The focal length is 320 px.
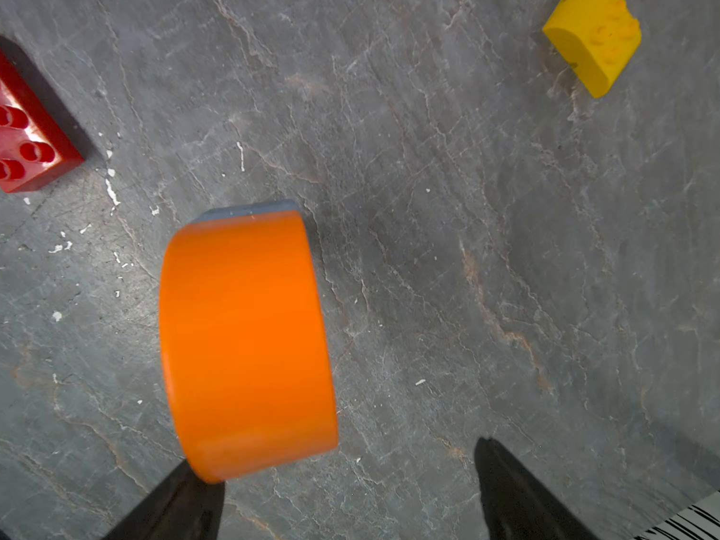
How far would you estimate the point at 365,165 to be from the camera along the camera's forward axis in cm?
20.8

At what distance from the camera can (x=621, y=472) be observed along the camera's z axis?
1.211 feet

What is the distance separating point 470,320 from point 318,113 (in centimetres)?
18.3

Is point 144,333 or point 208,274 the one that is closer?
point 208,274

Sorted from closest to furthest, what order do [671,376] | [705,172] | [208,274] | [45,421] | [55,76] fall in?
[208,274], [55,76], [45,421], [705,172], [671,376]

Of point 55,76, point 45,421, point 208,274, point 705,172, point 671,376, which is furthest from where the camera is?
point 671,376

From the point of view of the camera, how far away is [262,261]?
7.2 centimetres

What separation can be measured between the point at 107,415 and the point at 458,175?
0.925 ft

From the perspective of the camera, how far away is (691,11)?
0.776 ft

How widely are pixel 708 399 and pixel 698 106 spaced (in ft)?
1.01

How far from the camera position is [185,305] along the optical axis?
0.07 meters

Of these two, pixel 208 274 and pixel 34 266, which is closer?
pixel 208 274

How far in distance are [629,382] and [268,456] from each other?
395mm

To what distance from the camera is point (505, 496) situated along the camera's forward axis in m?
0.08

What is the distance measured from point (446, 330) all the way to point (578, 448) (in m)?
0.22

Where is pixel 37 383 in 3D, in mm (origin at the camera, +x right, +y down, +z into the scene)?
(-201, 66, 192)

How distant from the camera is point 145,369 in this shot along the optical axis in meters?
0.21

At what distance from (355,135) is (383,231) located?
0.199ft

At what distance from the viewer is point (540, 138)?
9.20 inches

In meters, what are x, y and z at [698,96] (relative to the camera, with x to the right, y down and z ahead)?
(0.264, -0.126, 0.258)

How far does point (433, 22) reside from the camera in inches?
7.72

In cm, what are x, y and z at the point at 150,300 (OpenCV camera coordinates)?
(-13.1, 1.8, 19.6)

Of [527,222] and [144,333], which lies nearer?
[144,333]
